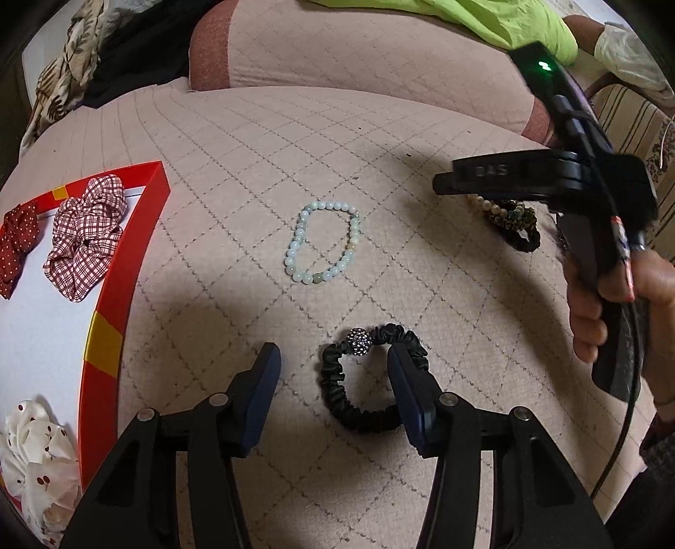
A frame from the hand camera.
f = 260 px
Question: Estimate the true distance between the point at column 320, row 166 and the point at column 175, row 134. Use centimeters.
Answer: 18.2

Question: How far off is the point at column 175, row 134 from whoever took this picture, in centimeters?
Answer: 21.5

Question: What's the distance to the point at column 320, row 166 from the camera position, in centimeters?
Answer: 19.9

